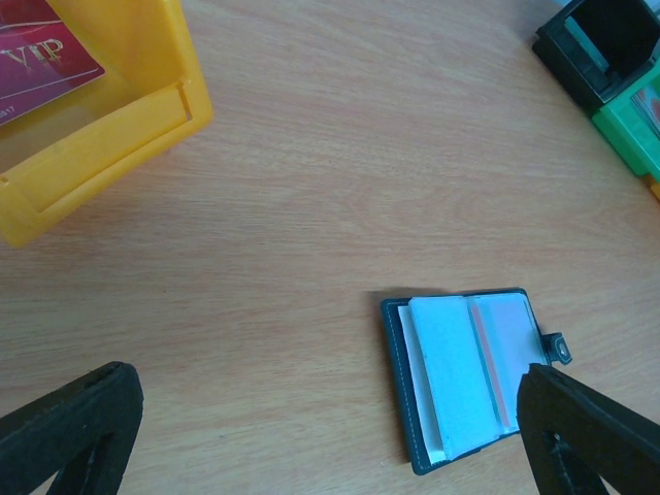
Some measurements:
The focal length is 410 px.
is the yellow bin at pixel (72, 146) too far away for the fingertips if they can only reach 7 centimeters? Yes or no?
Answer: yes
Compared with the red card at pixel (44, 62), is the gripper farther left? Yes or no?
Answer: no
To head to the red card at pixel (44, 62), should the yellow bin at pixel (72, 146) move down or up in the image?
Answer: up
